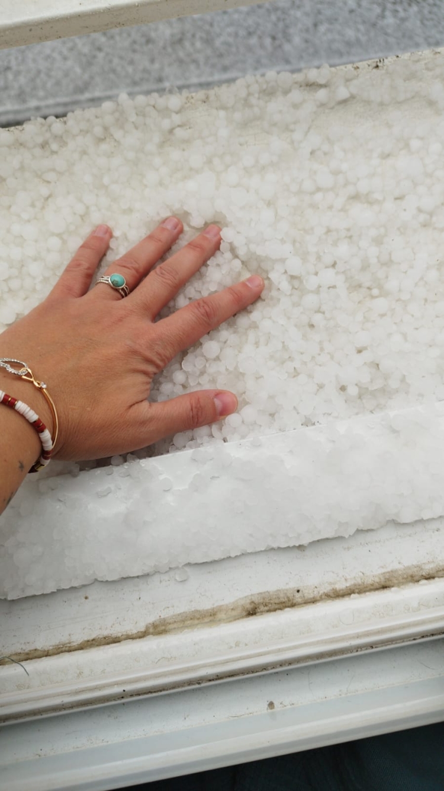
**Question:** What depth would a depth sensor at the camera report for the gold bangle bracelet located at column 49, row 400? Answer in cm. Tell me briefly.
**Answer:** I'd estimate 38.0 centimeters.

